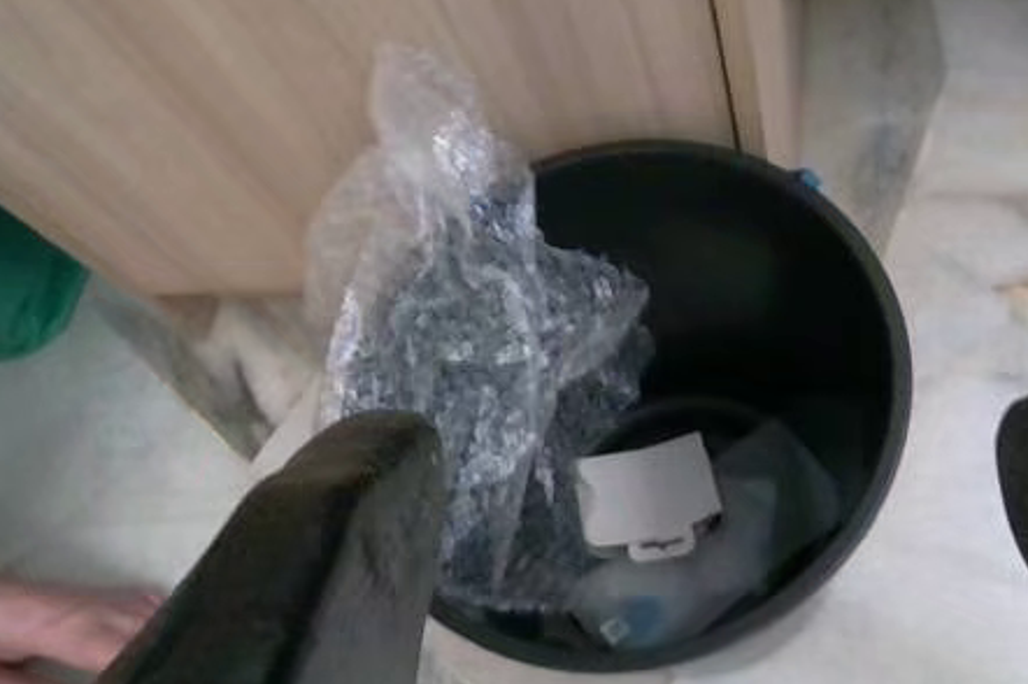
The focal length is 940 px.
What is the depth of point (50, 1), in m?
0.520
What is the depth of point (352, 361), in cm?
48.3
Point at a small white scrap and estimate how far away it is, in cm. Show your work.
Pixel: (647, 492)
Opposite edges: (637, 450), (661, 559)
Size in the image = sqrt((661 - 637)^2 + (559 - 450)^2) = 112 px
True size: about 7.6 cm
Depth = focal length * true size / size in the image = 940 * 7.6 / 112 = 63.8 cm
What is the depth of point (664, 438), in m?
0.684
